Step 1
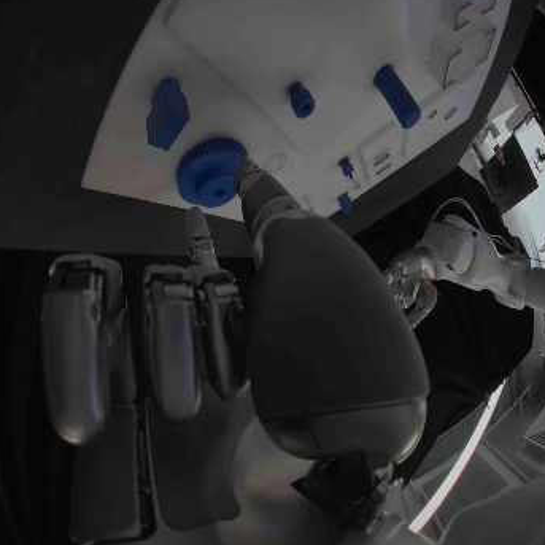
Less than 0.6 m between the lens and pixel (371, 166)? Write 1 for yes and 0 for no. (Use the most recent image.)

1

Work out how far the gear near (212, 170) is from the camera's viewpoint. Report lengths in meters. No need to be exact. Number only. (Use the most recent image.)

0.14

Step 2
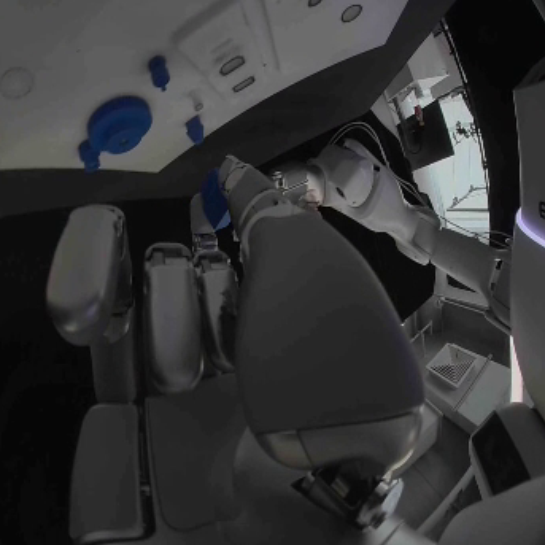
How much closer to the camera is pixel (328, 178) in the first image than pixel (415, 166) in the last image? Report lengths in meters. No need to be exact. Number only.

1.18

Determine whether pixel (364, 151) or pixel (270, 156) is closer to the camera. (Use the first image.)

pixel (270, 156)

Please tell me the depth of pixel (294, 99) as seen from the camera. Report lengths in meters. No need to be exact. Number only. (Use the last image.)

0.30

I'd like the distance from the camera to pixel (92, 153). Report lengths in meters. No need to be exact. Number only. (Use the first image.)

0.10

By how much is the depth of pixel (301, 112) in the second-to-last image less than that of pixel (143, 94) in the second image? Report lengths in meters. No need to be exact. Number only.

0.03

